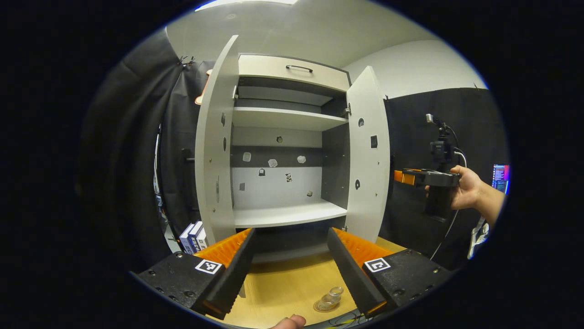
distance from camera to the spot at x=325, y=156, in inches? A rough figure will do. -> 30 in
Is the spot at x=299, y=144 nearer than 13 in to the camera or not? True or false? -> false
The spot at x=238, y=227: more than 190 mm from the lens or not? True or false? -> true
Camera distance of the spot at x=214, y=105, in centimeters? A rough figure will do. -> 20 cm
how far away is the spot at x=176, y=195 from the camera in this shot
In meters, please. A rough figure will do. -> 0.59 m
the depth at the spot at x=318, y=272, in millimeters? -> 507 mm
